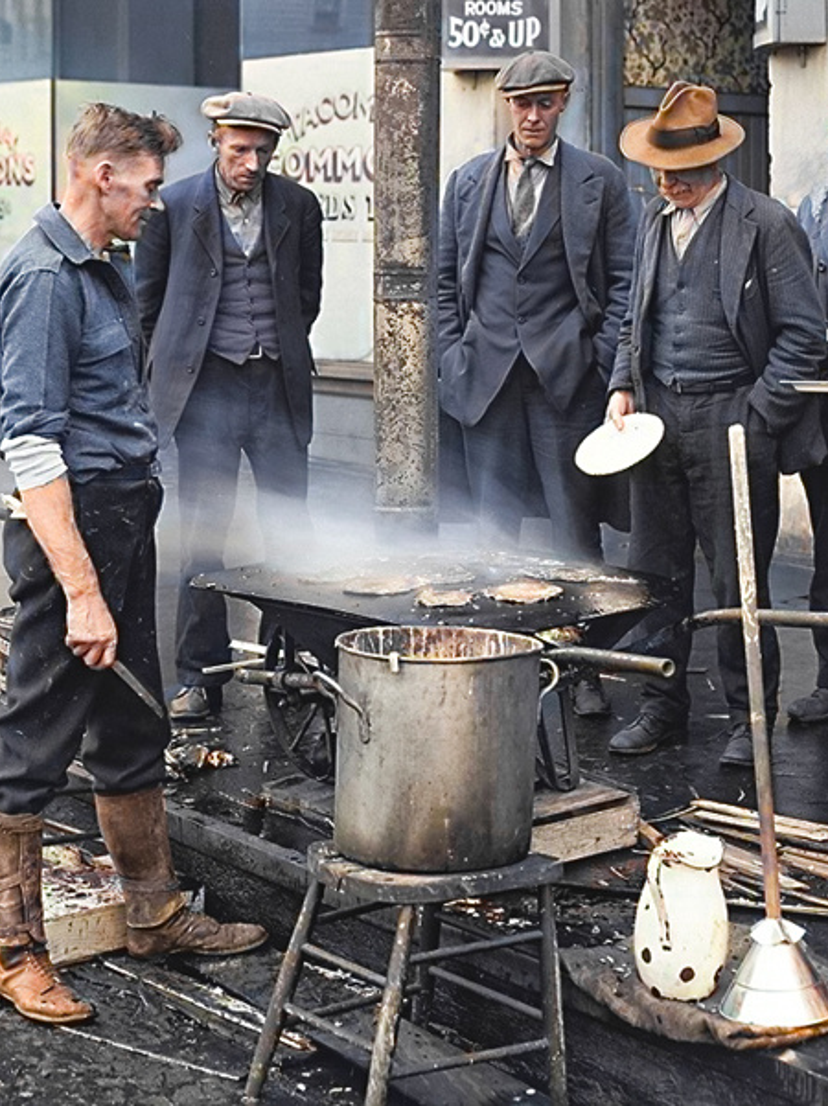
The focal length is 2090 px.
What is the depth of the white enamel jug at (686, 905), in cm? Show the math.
Edges: (683, 830), (683, 1001)
True span ≈ 37.2 cm
Span in pixels = 1001 - 830 = 171 px
Distance = focal length * true span / span in pixels = 2090 * 37.2 / 171 = 454.7 cm
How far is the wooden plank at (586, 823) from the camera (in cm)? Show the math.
Edges: (532, 833), (640, 810)
True span ≈ 29.6 cm
Span in pixels = sqrt((640 - 532)^2 + (833 - 810)^2) = 110 px
Distance = focal length * true span / span in pixels = 2090 * 29.6 / 110 = 562.4 cm
